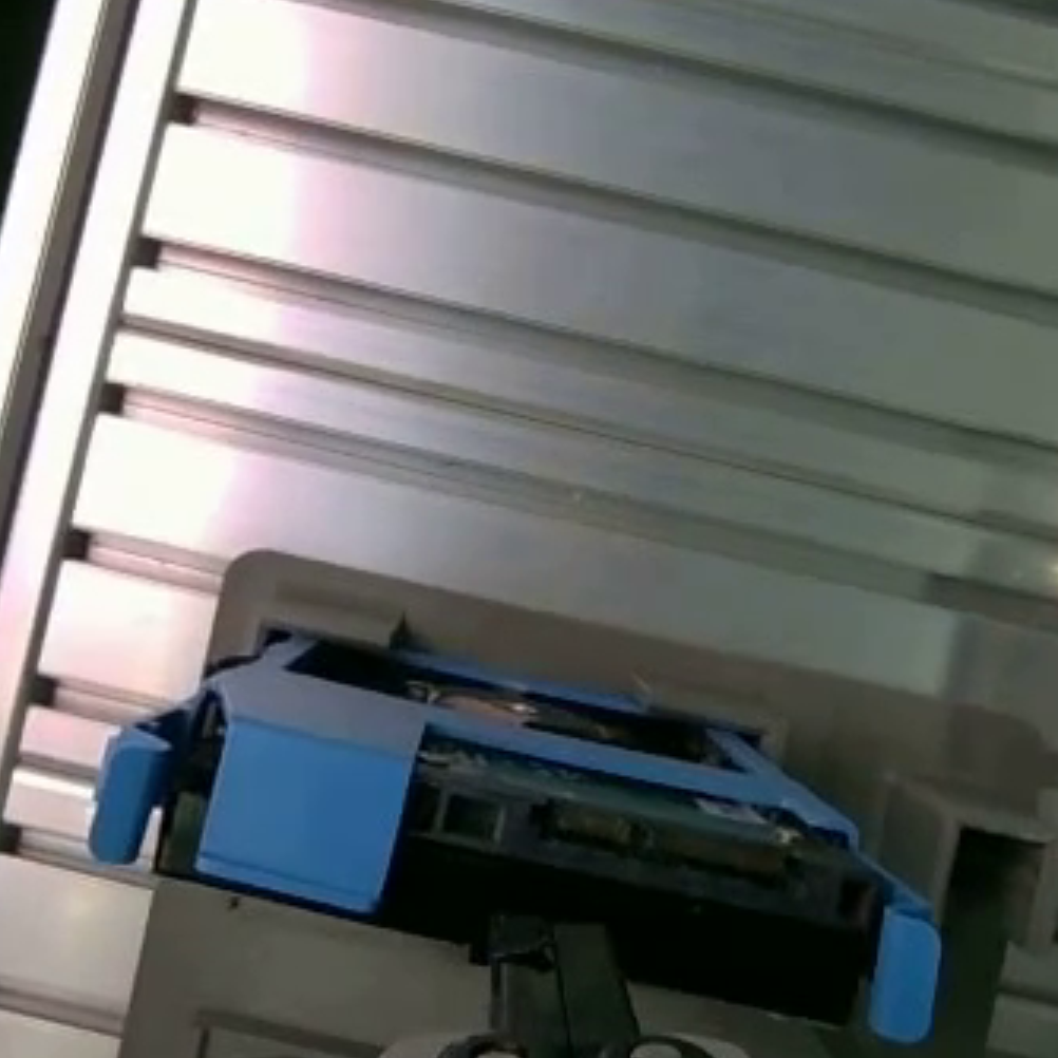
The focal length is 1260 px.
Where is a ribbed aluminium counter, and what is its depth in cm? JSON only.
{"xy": [733, 175], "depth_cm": 33.3}
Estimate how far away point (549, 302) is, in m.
0.332
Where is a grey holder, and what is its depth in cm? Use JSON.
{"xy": [926, 834], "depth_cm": 29.0}
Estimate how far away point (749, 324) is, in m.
0.332
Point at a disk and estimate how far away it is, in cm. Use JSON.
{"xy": [511, 793], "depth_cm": 17.7}
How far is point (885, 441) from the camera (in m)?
0.331
